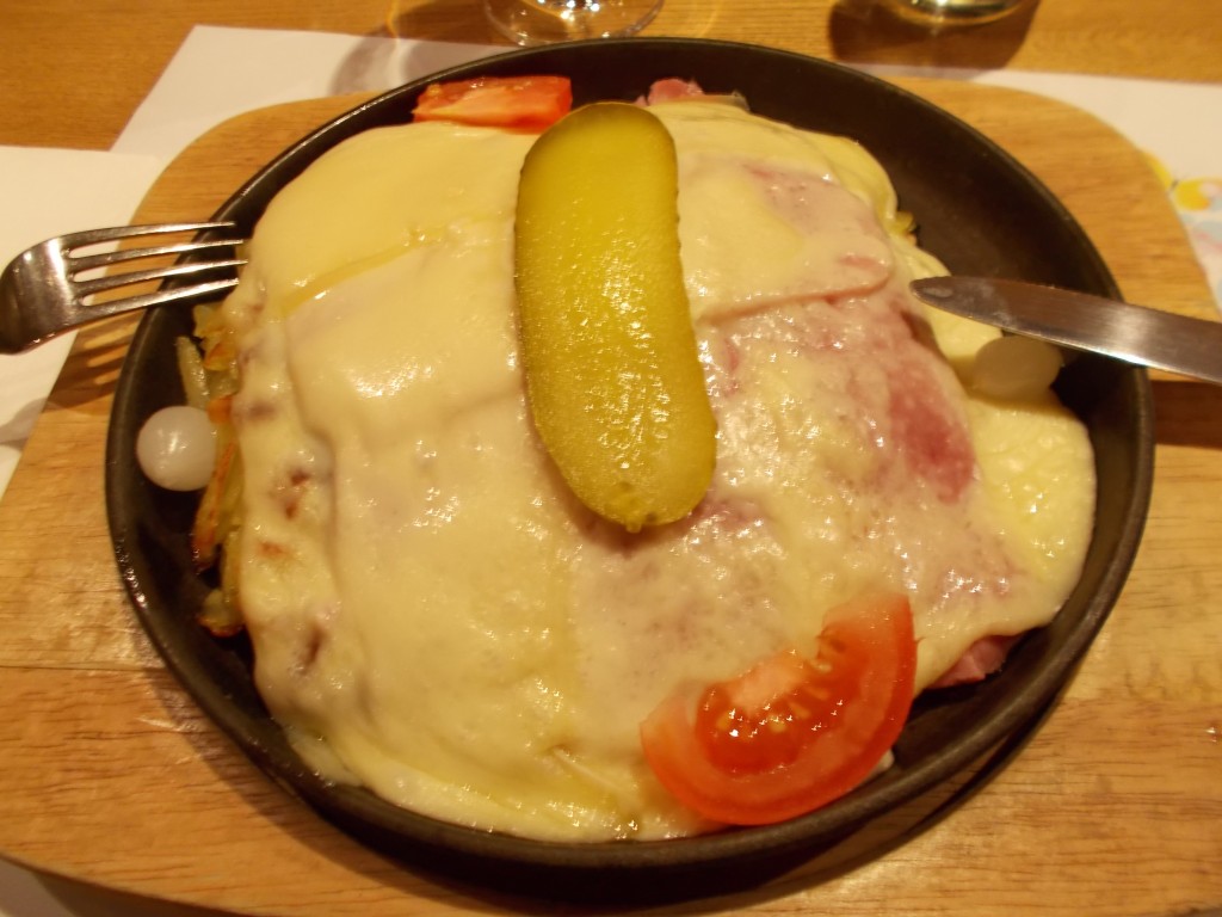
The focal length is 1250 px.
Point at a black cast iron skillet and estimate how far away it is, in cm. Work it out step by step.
Pixel: (943, 727)
Opposite edges: (195, 699), (1111, 281)
Size in the image = sqrt((1111 - 195)^2 + (699 - 281)^2) = 1007 px
Actual size ≈ 24.2 cm
Distance from the camera = focal length * actual size / size in the image = 1250 * 24.2 / 1007 = 30.0 cm
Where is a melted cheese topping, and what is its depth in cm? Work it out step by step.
Pixel: (489, 536)
Opposite edges: (245, 517), (1069, 419)
Size in the image = sqrt((1069 - 245)^2 + (517 - 419)^2) = 830 px
Actual size ≈ 18.3 cm
Distance from the camera = focal length * actual size / size in the image = 1250 * 18.3 / 830 = 27.6 cm
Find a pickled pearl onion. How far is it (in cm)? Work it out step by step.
Pixel: (177, 448)
Opposite edges: (176, 405), (177, 490)
Size in the image = sqrt((177 - 176)^2 + (490 - 405)^2) = 85 px
Actual size ≈ 2.1 cm
Distance from the camera = focal length * actual size / size in the image = 1250 * 2.1 / 85 = 30.9 cm
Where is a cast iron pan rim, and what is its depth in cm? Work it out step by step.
Pixel: (619, 853)
Opposite edges: (113, 537), (1118, 589)
Size in the image = sqrt((1118 - 113)^2 + (589 - 537)^2) = 1006 px
Actual size ≈ 21.0 cm
Distance from the camera = focal length * actual size / size in the image = 1250 * 21.0 / 1006 = 26.1 cm
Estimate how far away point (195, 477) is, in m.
0.311
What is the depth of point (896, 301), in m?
0.301
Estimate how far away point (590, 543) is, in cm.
26.4
